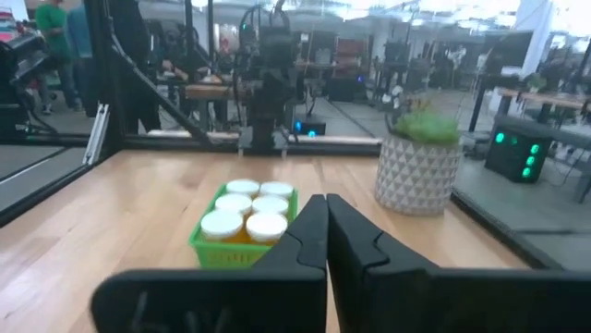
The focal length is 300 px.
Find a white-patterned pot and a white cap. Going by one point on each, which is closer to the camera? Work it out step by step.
White-patterned pot: at (417, 167), depth ≈ 48.0 cm
White cap: at (265, 223), depth ≈ 33.4 cm
Compare the depths: 33.4 < 48.0
Closer to the camera: white cap
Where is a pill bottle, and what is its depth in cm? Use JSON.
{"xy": [241, 186], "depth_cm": 41.6}
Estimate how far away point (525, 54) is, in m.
3.195
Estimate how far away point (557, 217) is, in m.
2.474
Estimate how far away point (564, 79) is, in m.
3.068
